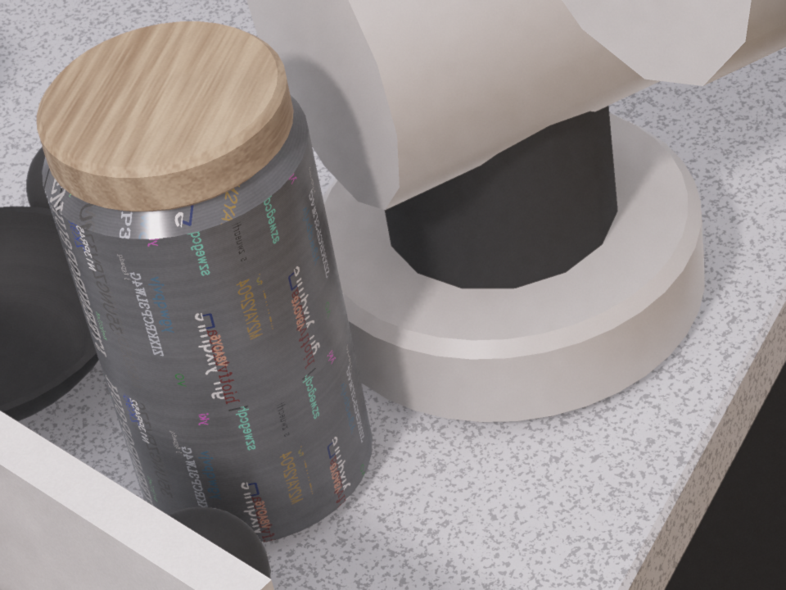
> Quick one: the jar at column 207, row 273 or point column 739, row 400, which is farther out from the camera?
point column 739, row 400
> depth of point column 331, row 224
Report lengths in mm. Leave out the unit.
682
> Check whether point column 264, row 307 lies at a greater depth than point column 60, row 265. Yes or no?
no
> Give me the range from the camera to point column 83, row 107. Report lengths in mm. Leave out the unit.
556
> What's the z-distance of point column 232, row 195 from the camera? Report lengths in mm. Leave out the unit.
546
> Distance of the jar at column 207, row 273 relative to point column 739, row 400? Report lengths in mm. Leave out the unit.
193
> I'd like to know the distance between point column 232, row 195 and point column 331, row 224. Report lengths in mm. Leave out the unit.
138
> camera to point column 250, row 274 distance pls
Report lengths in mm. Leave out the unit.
558
